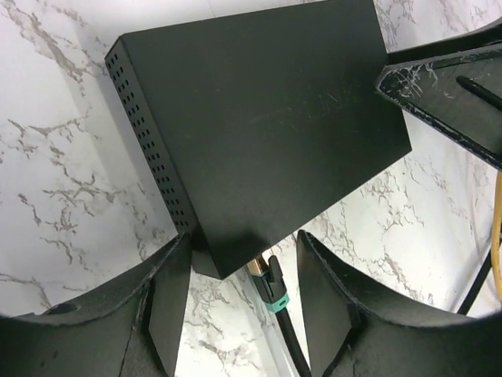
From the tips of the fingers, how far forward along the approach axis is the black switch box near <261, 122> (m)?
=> 0.045
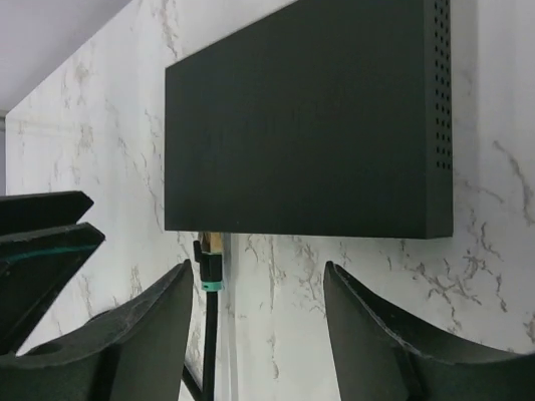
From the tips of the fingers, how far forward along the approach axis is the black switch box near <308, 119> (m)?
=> 0.053
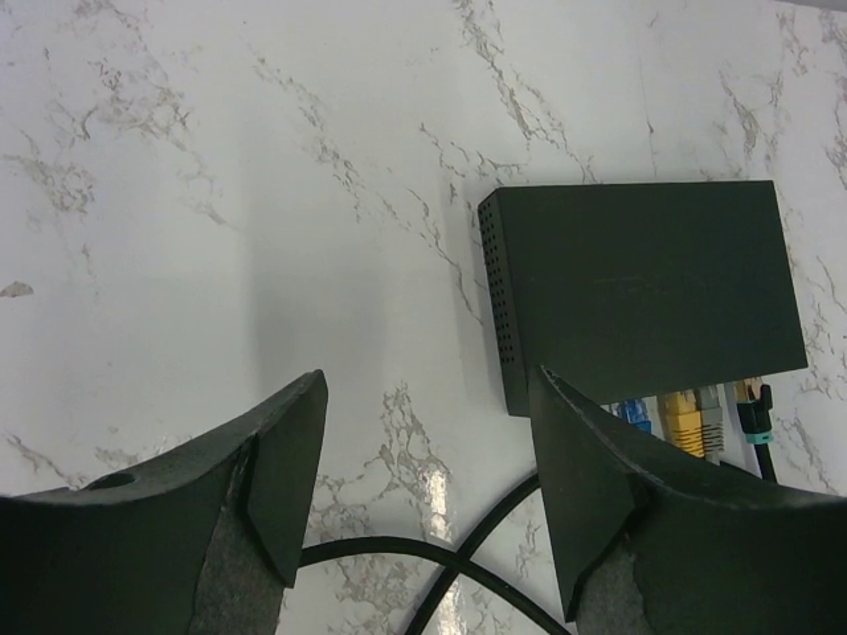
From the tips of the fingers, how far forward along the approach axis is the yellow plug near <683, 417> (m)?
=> 0.040
